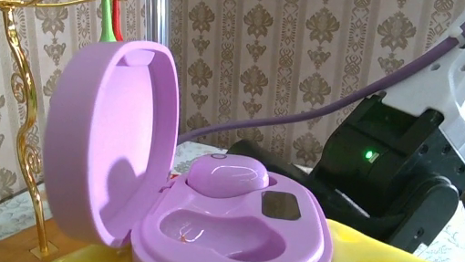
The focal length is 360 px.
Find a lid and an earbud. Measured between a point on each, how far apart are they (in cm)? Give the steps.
Lid: at (112, 120), depth ≈ 7.9 cm
Earbud: at (218, 176), depth ≈ 8.7 cm
Gap across the image ≈ 2.7 cm
Depth gap = 8.7 - 7.9 = 0.8 cm
Distance = sqrt(gap across the image^2 + depth gap^2) = sqrt(2.7^2 + 0.8^2) = 2.8 cm
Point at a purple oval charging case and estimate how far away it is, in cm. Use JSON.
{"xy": [230, 238], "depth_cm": 7.1}
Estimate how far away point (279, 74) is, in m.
0.795
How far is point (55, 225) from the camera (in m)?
0.491
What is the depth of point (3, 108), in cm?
56.9
